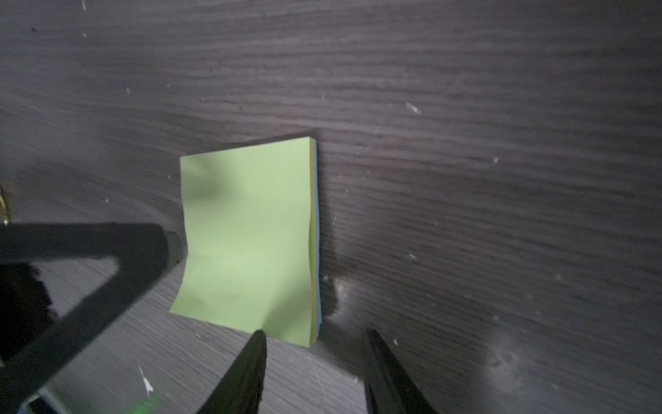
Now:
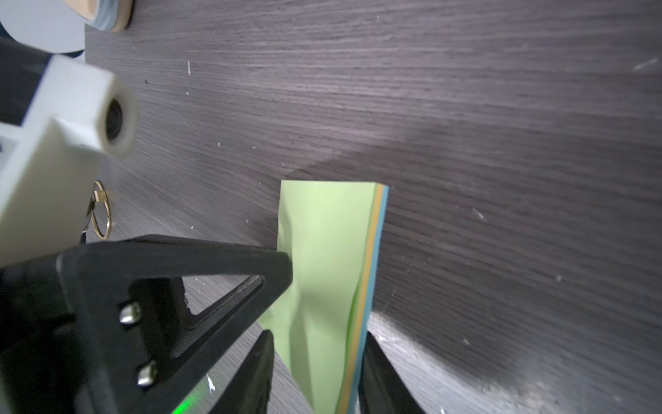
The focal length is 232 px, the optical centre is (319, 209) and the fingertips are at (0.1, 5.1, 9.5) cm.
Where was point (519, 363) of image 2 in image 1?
[465, 265]
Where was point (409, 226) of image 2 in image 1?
[344, 139]
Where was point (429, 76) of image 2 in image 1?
out of view
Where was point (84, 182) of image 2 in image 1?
out of view
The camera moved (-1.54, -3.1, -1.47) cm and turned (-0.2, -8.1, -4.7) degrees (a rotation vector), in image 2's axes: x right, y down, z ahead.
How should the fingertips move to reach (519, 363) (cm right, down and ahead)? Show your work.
In image 1: (465, 265)
Lens distortion: small, but non-square pixels can throw off triangulation
Depth ≈ 8.5 cm
Right of the camera ≈ 7.4 cm
Down from the camera ≈ 5.3 cm
From the fingertips = (right, down, depth) - fingertips = (7.4, 5.3, 8.5) - (0.1, 5.1, 9.5) = (7.3, 0.2, -1.0) cm
If I closed now, would that point be between the fingertips? no
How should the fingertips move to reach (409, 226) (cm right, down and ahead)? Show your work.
In image 1: (344, 139)
Lens distortion: small
Without the rotation = (344, 139) rotated by (0.2, 8.1, 4.7) degrees = (384, 140)
Disparity in y = 140 - 226 = -86 px
Pixels from centre = 140 - 209 = -69 px
Depth = (focal length · move down - pixels from centre · move ahead) / disparity = (232 · (-3.1) - (-69) · (-1.47)) / (-86) = (-719.2 - 101.43) / (-86) = -820.63 / (-86) = 9.5 cm
Right of the camera = (x - centre x) · depth / focal length = (409 - 319) · 9.5 / 232 = 3.7 cm
Down from the camera = (y - centre y) · depth / focal length = (226 - 209) · 9.5 / 232 = 0.7 cm
From the fingertips = (right, down, depth) - fingertips = (3.7, 0.7, 9.5) - (0.1, 5.1, 9.5) = (3.6, -4.4, 0.0) cm
If I closed now, would that point be between the fingertips? no
